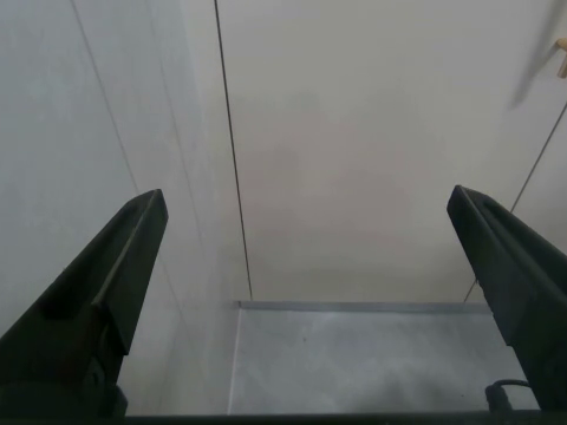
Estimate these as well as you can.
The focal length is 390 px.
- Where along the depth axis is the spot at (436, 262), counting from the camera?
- 25.0 in
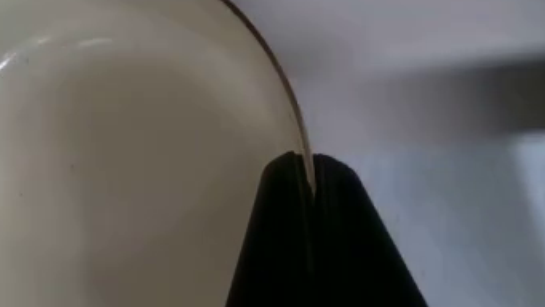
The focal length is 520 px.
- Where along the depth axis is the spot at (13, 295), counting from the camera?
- 6.4 in
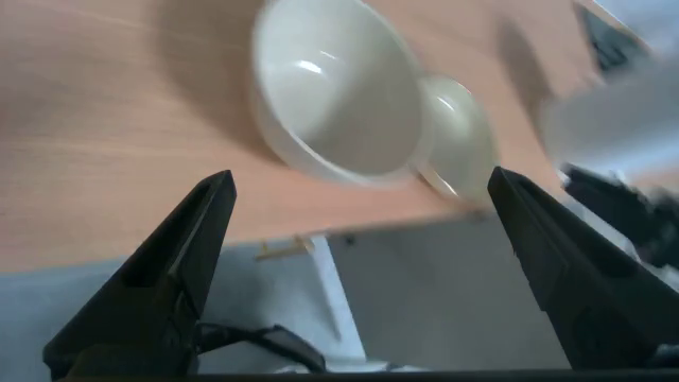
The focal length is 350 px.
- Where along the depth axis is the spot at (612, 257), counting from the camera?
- 3.2 in
